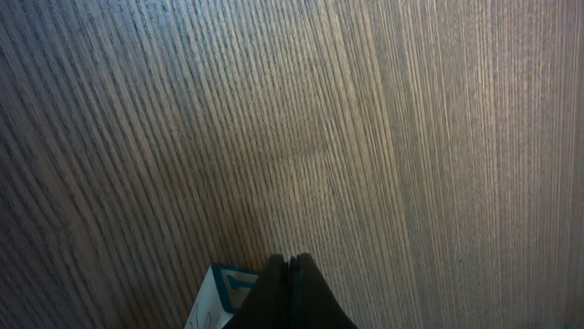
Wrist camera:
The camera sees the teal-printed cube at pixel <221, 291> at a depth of 11 cm.
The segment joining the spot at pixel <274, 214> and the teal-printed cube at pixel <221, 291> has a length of 3 cm.
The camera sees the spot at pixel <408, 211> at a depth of 15 cm.
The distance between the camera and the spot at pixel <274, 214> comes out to 12 cm.
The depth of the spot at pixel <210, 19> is 10 cm.
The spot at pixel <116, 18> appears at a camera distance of 9 cm.
